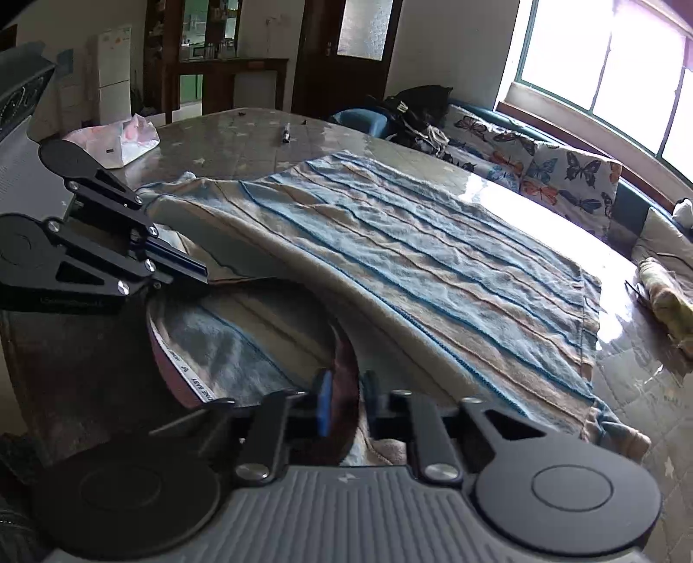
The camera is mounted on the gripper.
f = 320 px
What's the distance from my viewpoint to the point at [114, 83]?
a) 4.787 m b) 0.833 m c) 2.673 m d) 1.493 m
c) 2.673 m
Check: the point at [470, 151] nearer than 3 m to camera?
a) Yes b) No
a) Yes
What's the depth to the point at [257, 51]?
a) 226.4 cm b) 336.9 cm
a) 226.4 cm
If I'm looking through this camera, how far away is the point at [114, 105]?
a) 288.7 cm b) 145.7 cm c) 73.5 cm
a) 288.7 cm
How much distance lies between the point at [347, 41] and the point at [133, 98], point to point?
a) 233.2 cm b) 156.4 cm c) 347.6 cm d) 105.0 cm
c) 347.6 cm
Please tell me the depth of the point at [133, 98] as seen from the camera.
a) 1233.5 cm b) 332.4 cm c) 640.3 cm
b) 332.4 cm
